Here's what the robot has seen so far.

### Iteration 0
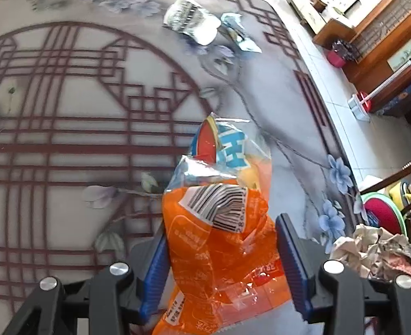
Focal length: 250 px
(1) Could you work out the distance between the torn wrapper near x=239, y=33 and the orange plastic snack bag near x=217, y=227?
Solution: It's about 15.3in.

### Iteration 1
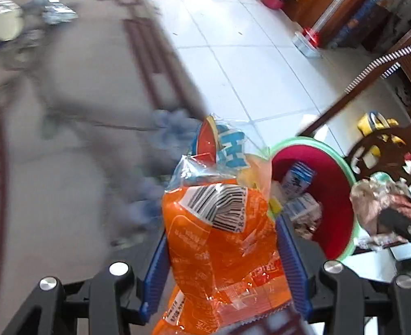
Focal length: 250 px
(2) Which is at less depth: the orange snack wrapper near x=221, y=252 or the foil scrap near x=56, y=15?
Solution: The nearer one is the orange snack wrapper.
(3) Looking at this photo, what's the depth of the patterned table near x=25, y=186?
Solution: About 8.0in from the camera.
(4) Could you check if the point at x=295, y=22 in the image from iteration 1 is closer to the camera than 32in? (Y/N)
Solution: N
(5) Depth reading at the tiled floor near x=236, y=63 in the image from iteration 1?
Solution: Roughly 59.1in.
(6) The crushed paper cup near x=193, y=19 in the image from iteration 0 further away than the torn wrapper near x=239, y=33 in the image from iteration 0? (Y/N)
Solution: N
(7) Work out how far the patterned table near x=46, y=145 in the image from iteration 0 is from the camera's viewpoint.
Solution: The camera is 8.8in from the patterned table near x=46, y=145 in the image from iteration 0.
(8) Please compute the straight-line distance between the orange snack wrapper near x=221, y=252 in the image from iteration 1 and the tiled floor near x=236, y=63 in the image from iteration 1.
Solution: They're about 61.9in apart.
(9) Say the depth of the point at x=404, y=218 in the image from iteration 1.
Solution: About 6.5in from the camera.
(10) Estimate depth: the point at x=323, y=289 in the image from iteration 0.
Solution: Depth: 2.7in.
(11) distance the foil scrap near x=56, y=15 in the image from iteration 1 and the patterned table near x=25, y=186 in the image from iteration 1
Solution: 10.1in or so.
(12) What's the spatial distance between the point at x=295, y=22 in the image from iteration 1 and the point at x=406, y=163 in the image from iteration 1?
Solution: Somewhere around 85.6in.
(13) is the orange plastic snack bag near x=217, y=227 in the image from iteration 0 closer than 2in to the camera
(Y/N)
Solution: N
